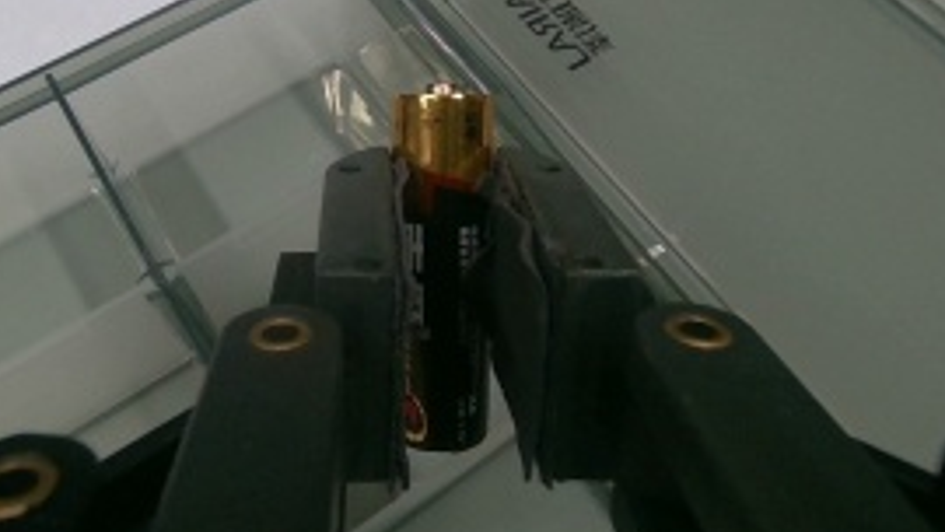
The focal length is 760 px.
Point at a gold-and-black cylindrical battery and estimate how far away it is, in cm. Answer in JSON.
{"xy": [442, 120], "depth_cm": 9.5}
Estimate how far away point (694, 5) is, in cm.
19.9
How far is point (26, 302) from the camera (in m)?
0.163
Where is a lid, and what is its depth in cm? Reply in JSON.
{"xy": [834, 124], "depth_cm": 18.2}
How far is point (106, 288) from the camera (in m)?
0.164
